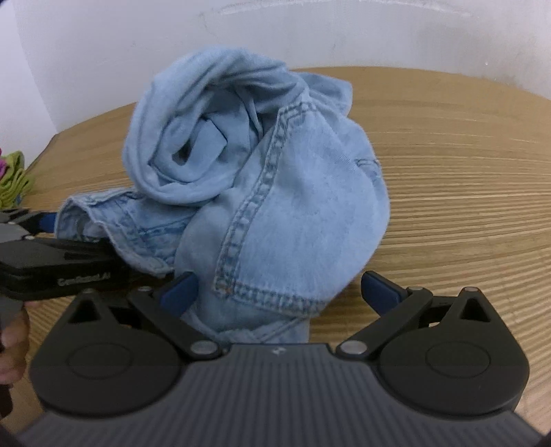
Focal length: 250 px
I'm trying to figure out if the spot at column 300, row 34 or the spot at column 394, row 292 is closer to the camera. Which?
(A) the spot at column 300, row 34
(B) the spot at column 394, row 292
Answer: B
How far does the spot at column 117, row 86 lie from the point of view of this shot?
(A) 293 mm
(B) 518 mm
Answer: B
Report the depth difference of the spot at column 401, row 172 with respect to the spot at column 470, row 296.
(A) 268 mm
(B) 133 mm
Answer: B
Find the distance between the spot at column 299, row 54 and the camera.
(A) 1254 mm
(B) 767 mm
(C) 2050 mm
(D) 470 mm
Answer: D
